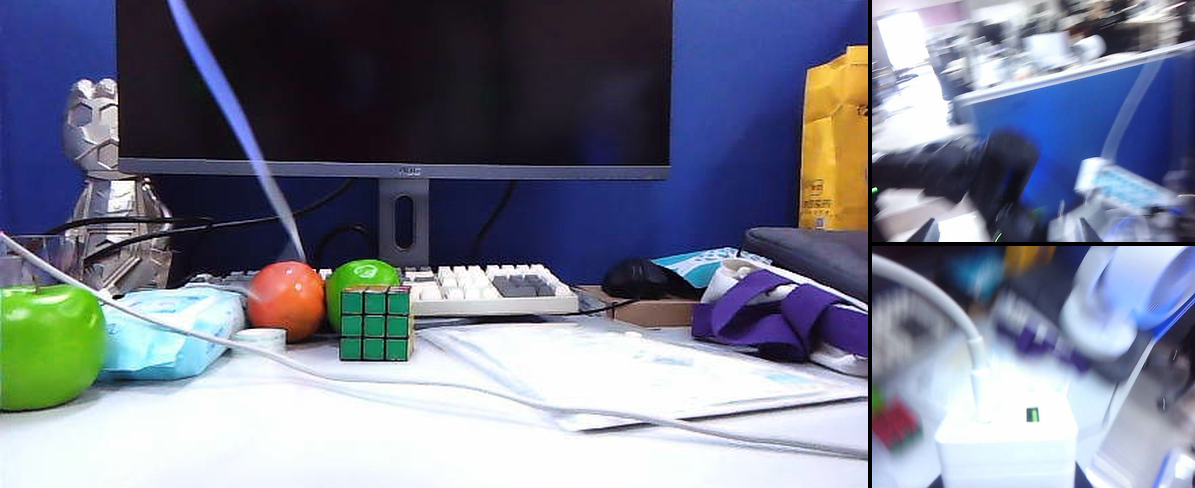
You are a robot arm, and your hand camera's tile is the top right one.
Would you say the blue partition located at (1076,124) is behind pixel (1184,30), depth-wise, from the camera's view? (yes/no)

no

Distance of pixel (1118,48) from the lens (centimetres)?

approx. 359.3 centimetres

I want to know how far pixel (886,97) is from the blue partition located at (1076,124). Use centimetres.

approx. 493.4 centimetres

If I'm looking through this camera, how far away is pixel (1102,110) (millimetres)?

approx. 717 millimetres

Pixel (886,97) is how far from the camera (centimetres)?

approx. 479.2 centimetres

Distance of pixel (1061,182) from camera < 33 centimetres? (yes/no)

no

